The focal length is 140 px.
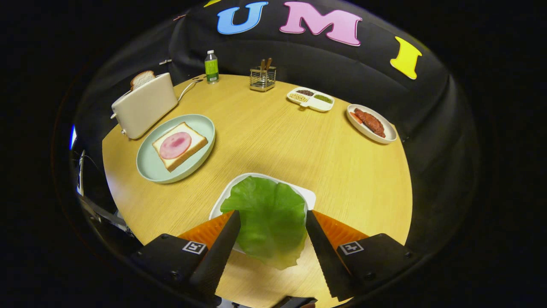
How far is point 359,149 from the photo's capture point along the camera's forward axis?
1.041 feet

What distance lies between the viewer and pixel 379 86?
0.415m

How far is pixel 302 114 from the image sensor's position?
393 mm

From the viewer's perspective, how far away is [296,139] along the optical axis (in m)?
0.321

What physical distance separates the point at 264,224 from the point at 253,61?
2.562ft

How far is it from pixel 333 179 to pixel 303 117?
22.7cm

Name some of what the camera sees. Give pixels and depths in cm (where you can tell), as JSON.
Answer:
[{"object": "white divided dish", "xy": [310, 98], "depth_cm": 42.8}, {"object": "round pink ham slice", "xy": [175, 144], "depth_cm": 24.3}, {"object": "cream toaster", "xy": [145, 107]}, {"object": "green-labelled bottle", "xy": [211, 66], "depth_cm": 44.4}, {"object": "broad green lettuce leaf", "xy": [269, 218], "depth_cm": 14.9}, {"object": "pale green plate", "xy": [149, 168]}]

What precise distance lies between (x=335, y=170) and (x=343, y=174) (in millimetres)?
21

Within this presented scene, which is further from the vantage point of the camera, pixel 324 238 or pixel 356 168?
pixel 356 168

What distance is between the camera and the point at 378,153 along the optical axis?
313mm

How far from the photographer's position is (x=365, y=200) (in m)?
0.224

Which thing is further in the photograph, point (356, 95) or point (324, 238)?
point (356, 95)

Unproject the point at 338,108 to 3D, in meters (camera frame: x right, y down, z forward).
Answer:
(0.219, -0.214, 0.444)

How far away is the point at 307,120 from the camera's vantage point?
37.4 cm

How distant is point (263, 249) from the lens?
0.413 feet

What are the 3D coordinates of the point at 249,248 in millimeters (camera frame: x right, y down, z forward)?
(-32, 116, 126)

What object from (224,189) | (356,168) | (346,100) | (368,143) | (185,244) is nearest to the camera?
(185,244)

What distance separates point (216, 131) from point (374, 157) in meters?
0.410
